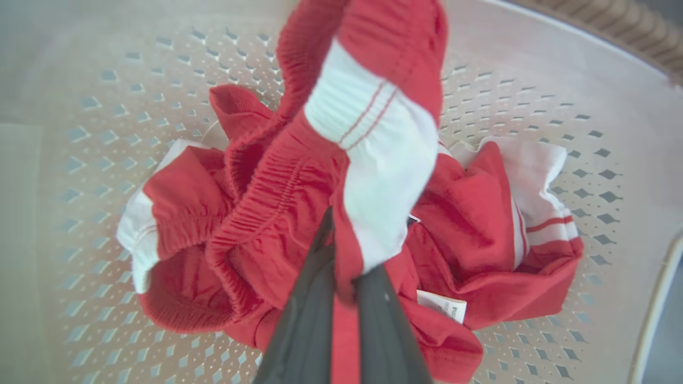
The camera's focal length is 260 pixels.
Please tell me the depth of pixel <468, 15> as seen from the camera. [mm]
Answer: Maybe 119 millimeters.
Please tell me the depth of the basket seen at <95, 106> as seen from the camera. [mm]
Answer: Maybe 117 millimeters.
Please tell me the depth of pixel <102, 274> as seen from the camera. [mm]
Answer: Maybe 128 millimeters.
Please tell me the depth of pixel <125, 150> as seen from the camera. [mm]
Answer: Maybe 143 millimeters.
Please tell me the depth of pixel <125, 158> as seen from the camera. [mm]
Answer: Maybe 145 millimeters.
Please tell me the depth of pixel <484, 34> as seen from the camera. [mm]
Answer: Maybe 129 millimeters.
